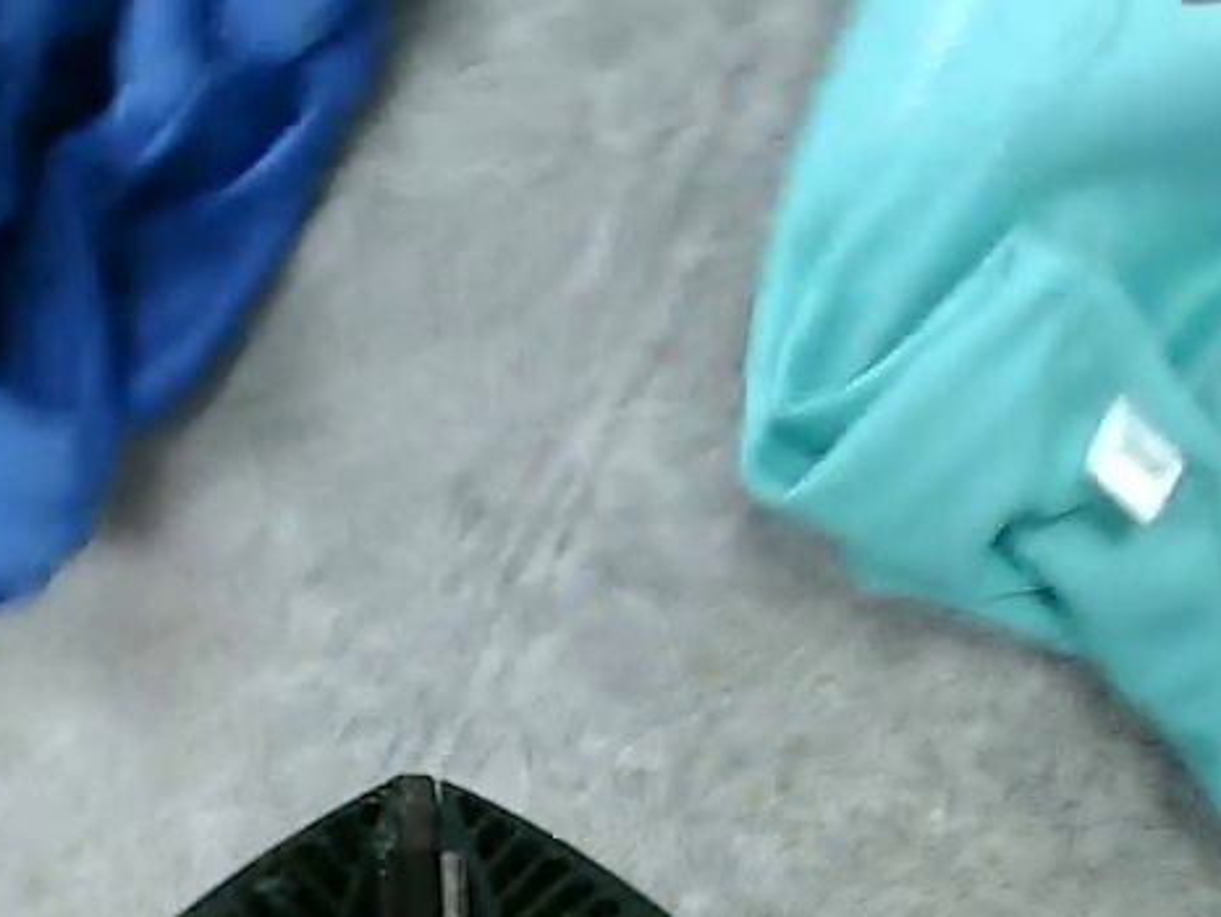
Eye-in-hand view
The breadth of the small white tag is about 17 mm.
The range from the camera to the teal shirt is 190 mm.
